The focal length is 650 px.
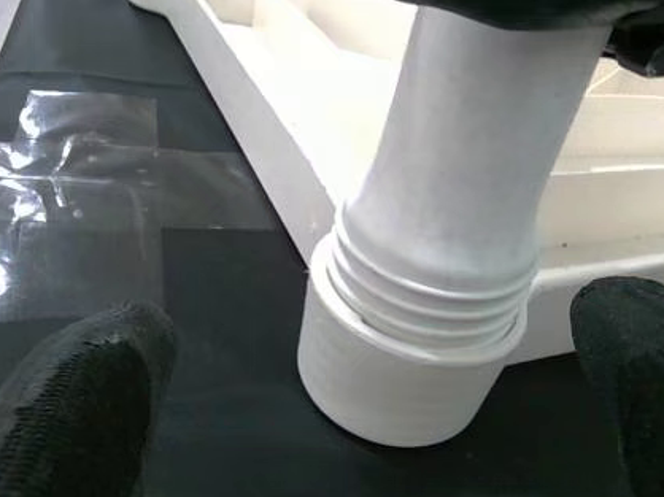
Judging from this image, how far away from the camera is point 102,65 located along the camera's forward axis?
1.155ft

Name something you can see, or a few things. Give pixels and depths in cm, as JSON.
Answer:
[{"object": "socket", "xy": [396, 389], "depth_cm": 16.7}]

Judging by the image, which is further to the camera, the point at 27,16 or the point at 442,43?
the point at 27,16

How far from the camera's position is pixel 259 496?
0.167 meters

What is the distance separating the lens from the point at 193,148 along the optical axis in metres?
0.301

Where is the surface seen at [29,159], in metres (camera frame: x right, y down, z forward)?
(-0.129, -0.038, 0.270)

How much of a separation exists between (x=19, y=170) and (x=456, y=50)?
20.8cm

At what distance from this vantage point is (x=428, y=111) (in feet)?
0.430

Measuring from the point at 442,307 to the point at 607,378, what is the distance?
0.062m

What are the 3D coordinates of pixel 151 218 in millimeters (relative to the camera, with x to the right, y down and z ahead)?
(-72, -12, 253)

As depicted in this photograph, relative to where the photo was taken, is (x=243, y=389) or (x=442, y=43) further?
(x=243, y=389)

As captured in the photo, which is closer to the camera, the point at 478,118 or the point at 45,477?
the point at 45,477

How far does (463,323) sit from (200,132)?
0.661ft

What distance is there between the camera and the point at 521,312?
169 mm

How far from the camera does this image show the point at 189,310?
0.709 ft

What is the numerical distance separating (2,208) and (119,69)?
14.3 cm

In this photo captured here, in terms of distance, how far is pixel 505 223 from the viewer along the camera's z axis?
0.467 feet

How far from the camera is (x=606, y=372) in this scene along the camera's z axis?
89 millimetres
